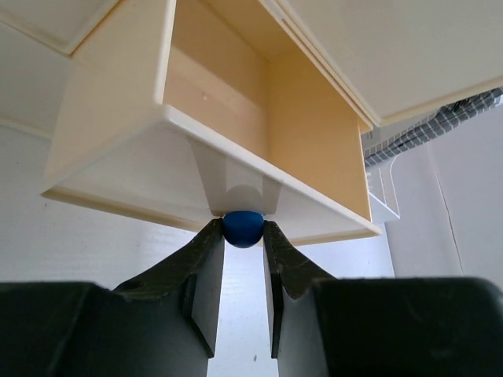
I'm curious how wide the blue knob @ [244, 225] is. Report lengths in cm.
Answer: Roughly 1.7 centimetres.
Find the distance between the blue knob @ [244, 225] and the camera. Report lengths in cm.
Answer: That's 13.0 centimetres.
